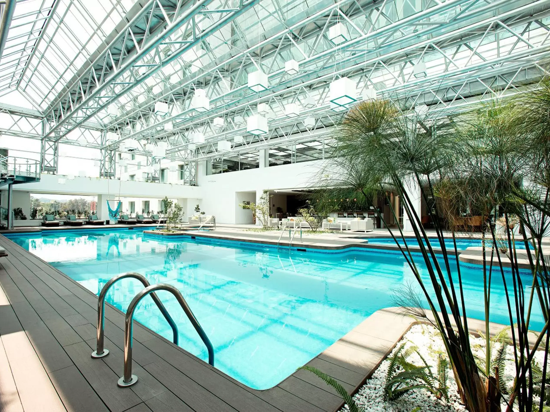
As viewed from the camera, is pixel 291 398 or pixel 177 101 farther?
pixel 177 101

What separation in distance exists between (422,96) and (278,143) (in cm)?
756

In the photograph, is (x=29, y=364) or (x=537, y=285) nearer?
(x=537, y=285)

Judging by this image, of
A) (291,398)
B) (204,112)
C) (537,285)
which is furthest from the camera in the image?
(204,112)

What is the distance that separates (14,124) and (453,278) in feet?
71.8

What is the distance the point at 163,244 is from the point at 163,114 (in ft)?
15.6

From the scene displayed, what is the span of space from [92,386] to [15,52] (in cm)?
1279

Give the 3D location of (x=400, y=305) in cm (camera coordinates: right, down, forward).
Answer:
(77, 61, 189)

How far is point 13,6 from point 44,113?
1396 centimetres

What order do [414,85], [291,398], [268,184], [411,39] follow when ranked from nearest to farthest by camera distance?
[291,398], [411,39], [414,85], [268,184]

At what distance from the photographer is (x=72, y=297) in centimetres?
363

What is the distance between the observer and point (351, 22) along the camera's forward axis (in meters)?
7.60

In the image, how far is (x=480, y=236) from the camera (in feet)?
5.70

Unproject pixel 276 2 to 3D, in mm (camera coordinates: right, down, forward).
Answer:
(28, -5399, 8098)

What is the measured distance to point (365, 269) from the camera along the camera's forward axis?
726 centimetres

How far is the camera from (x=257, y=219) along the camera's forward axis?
65.8 ft

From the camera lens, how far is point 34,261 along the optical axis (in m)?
6.07

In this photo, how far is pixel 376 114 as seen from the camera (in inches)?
66.9

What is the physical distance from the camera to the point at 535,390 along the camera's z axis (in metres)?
1.67

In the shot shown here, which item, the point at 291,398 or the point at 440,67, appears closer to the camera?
the point at 291,398

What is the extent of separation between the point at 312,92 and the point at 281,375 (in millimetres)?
12927

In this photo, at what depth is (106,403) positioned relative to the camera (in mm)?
1642

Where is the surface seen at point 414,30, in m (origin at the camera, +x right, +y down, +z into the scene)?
(3.66, -4.64, 8.13)
